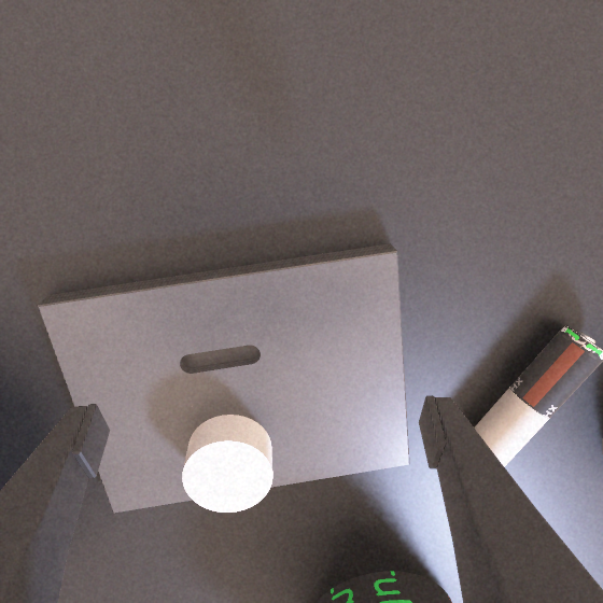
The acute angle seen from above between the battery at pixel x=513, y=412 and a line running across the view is 57°.
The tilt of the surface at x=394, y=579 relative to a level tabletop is 89°.
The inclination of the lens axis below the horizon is 68°.
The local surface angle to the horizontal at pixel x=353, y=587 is 89°.
